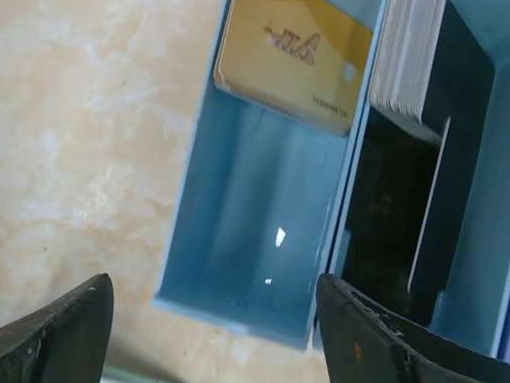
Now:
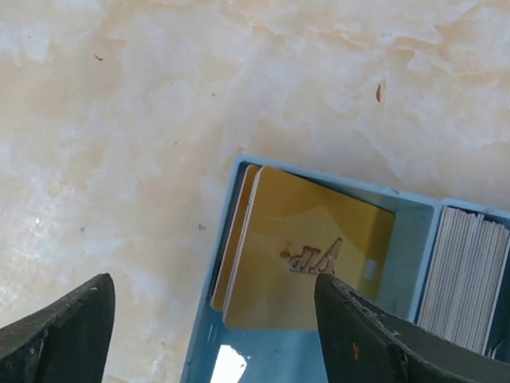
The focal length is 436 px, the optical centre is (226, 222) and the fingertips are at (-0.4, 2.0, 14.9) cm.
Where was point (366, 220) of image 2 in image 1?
[343, 28]
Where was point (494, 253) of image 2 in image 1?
[432, 15]
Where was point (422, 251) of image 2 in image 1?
[376, 25]
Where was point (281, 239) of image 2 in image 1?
[264, 17]
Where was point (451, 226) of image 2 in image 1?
[397, 0]
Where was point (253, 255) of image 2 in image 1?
[240, 26]
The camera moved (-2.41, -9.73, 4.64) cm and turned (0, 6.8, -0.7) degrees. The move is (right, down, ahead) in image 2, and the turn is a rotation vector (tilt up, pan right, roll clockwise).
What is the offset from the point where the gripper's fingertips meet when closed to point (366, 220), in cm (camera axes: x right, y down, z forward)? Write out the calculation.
Match in image 1: (343, 28)
Lens distortion: small
Without the rotation = (343, 28) rotated by (0, -6.8, 0.7) degrees = (291, 34)
Shift in y = 34 - 220 = -186 px
Pixels from centre = 34 - 222 = -188 px
Depth = (focal length · move down - pixels from centre · move ahead) / shift = (436 · (-9.73) - (-188) · 4.64) / (-186) = (-4242.28 - (-872.32)) / (-186) = -3369.96 / (-186) = 18.1 cm
Right of the camera = (x - centre x) · depth / focal length = (366 - 226) · 18.1 / 436 = 5.8 cm
Down from the camera = (y - centre y) · depth / focal length = (220 - 222) · 18.1 / 436 = -0.1 cm
Offset = (right, down, depth) - fingertips = (5.8, -0.1, 18.1) - (-0.4, 2.0, 14.9) = (6.2, -2.1, 3.2) cm
Would the fingertips close on that exact spot? no
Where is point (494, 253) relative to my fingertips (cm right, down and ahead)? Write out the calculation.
Match in image 1: (432, 15)
Lens distortion: small
Without the rotation = (432, 15) rotated by (0, -6.8, 0.7) degrees = (374, 27)
Shift in y = 27 - 253 = -226 px
Pixels from centre = 27 - 222 = -195 px
Depth = (focal length · move down - pixels from centre · move ahead) / shift = (436 · (-9.73) - (-195) · 4.64) / (-226) = (-4242.28 - (-904.8)) / (-226) = -3337.48 / (-226) = 14.8 cm
Right of the camera = (x - centre x) · depth / focal length = (494 - 226) · 14.8 / 436 = 9.1 cm
Down from the camera = (y - centre y) · depth / focal length = (253 - 222) · 14.8 / 436 = 1.1 cm
Offset = (right, down, depth) - fingertips = (9.1, 1.1, 14.8) - (-0.4, 2.0, 14.9) = (9.5, -0.9, -0.1) cm
Would the fingertips close on that exact spot? no
